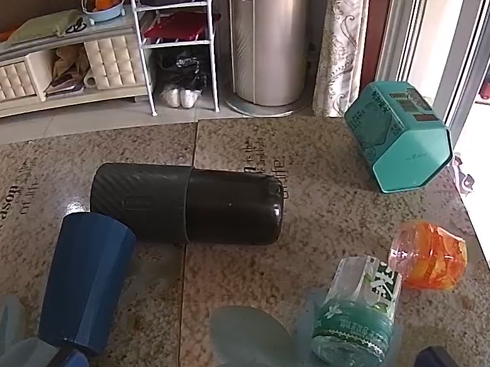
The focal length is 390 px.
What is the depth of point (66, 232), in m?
0.316
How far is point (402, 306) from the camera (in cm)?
34.7
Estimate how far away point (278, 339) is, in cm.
33.2
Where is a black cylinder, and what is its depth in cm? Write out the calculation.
Location: (168, 205)
Edge pixels: (91, 199), (282, 210)
Apparent size = √((282 − 91)² + (210 − 199)²) = 191 px
Physical size ≈ 17.7 cm
Depth = focal length × physical size / apparent size = 390 × 17.7 / 191 = 36.1 cm
